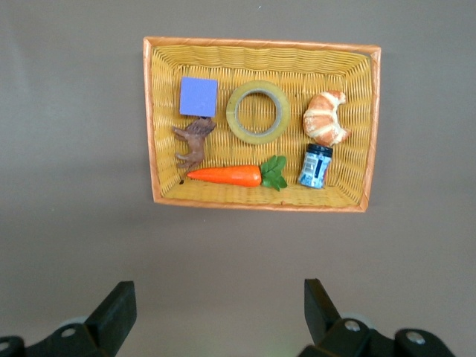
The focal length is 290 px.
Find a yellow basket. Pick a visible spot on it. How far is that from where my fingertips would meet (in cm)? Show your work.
Where the fingertips would meet: pixel (220, 284), depth ≈ 16.4 cm
Yellow basket: pixel (305, 68), depth ≈ 52.2 cm
Ahead = object depth − fingertip depth = 52.2 − 16.4 = 35.8 cm
Right of the fingertips ≈ 13.0 cm
Down from the fingertips ≈ -26.2 cm
Straight-line distance = √(ahead² + right² + down²) = √(35.8² + 13.0² + (-26.2)²) = 46.2 cm
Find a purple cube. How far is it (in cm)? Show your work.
Position in the image: (197, 91)
Edge pixels: (196, 115), (200, 78)
Apparent size = √((200 − 196)² + (115 − 78)²) = 37 px
Actual size ≈ 6.1 cm
Depth = focal length × actual size ÷ apparent size = 290 × 6.1 ÷ 37 = 47.8 cm
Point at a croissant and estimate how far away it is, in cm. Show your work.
Position in the image: (323, 128)
Edge pixels: (321, 93), (329, 145)
Apparent size = √((329 − 321)² + (145 − 93)²) = 53 px
Actual size ≈ 9.4 cm
Depth = focal length × actual size ÷ apparent size = 290 × 9.4 ÷ 53 = 51.4 cm
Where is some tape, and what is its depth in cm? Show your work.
Position in the image: (265, 87)
Edge pixels: (226, 112), (290, 112)
Apparent size = 290 − 226 = 64 px
Actual size ≈ 11.3 cm
Depth = focal length × actual size ÷ apparent size = 290 × 11.3 ÷ 64 = 51.2 cm
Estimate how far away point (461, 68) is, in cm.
53.2
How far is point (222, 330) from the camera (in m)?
0.635
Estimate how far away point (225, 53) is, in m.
0.486
